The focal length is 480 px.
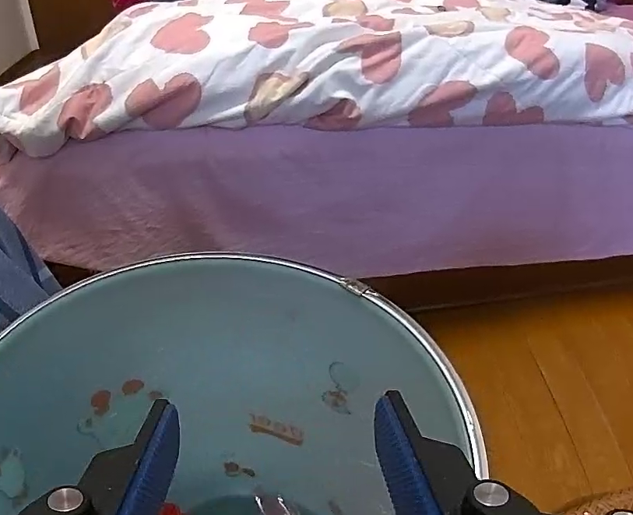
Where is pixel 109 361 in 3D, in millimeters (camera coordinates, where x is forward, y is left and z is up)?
(241, 112, -56)

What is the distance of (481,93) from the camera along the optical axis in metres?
0.683

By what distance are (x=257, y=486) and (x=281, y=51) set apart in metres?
0.579

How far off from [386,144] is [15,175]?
0.608 m

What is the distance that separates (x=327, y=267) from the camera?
852 millimetres

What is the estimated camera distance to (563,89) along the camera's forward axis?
2.283 ft

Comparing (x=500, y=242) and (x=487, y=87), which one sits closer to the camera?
(x=487, y=87)

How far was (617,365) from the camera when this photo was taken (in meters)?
0.862

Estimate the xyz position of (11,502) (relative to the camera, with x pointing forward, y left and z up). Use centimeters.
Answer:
(18.2, 15.1, -12.2)

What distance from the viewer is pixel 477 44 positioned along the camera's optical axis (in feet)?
2.232

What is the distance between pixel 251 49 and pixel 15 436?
0.611 meters

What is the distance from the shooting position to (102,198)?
0.724m

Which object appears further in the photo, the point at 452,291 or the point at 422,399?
the point at 452,291

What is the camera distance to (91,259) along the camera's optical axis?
784 mm

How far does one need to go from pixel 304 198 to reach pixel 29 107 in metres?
0.470

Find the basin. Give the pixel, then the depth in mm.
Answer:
(216,305), 242 mm

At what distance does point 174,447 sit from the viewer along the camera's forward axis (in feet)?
0.351

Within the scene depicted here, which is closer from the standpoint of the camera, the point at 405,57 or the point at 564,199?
the point at 405,57
